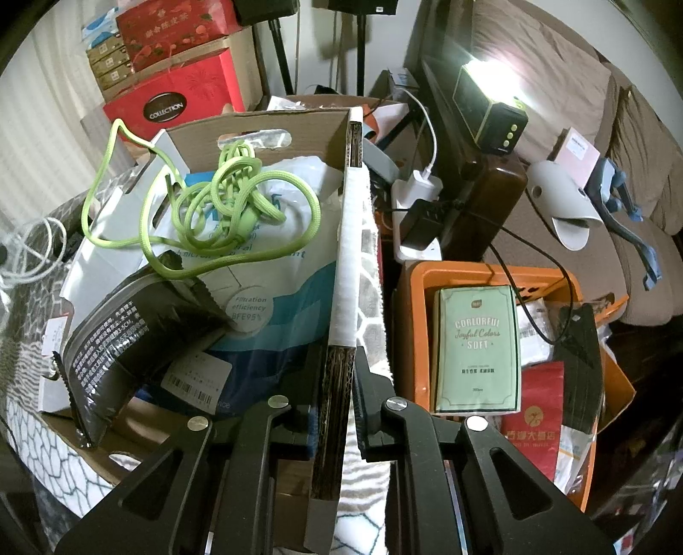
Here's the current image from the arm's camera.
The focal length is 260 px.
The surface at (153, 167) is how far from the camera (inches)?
6.8

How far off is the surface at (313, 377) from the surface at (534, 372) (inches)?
11.1

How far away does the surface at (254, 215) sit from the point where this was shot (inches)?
6.7

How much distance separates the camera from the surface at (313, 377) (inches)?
3.4

